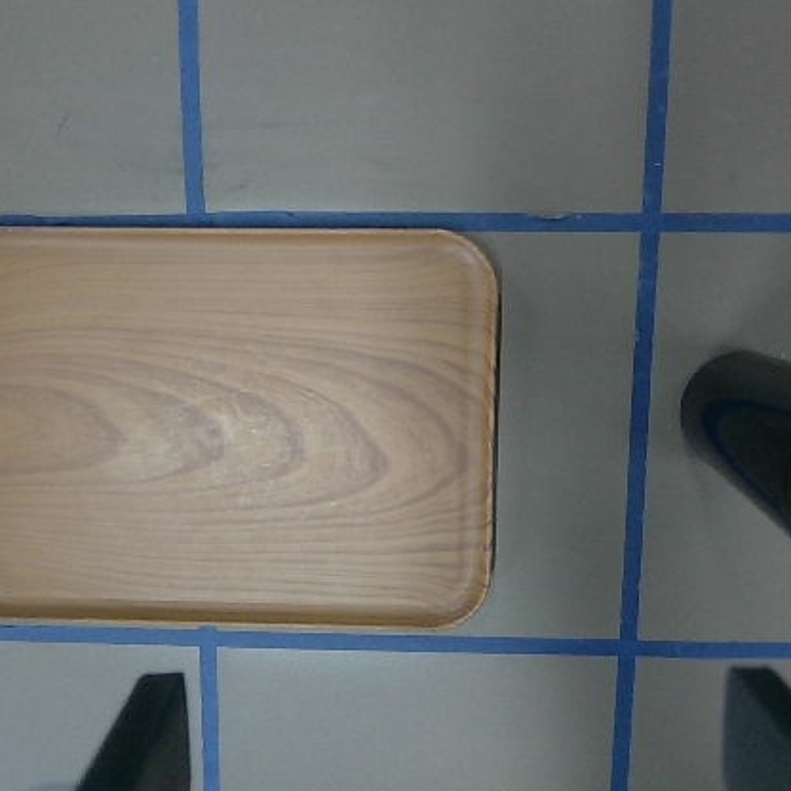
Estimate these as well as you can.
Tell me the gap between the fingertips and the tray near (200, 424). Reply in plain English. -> Straight-line range from the fingertips to the tray: 0.352 m.
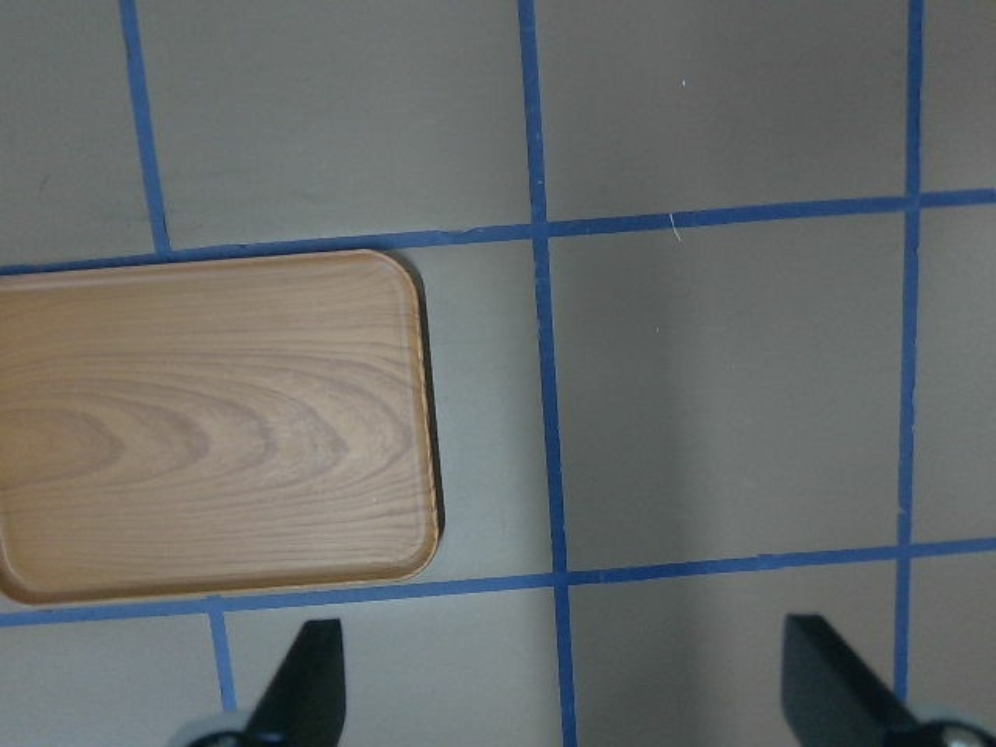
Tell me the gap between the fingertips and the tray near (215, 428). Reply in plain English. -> Straight-line range from the fingertips to the tray: 0.382 m.
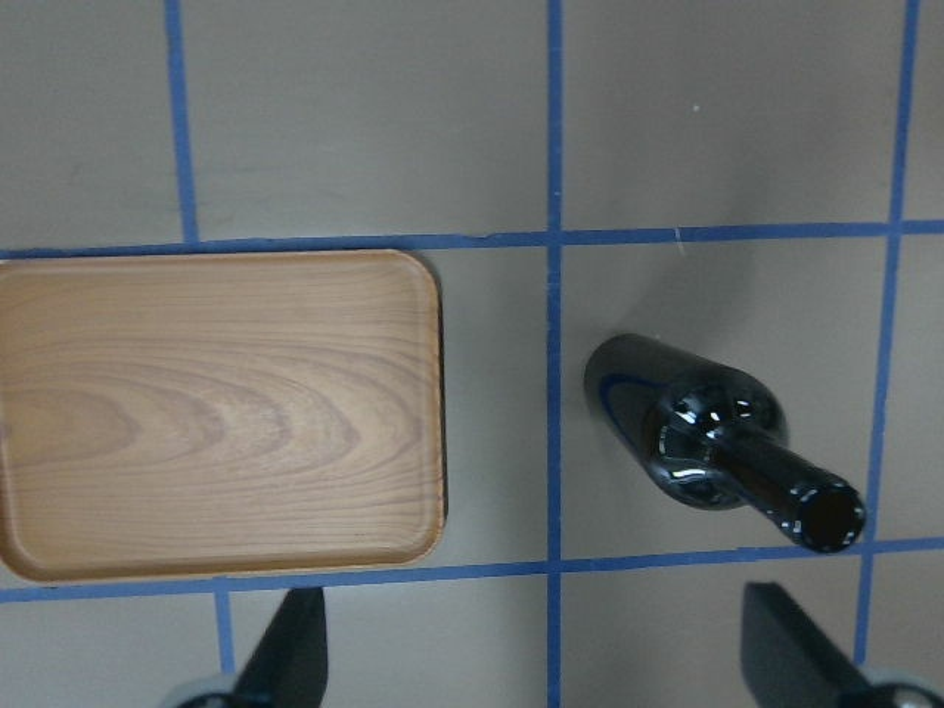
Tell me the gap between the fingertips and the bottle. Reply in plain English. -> Straight-line range from the fingertips to the bottle: 0.186 m.
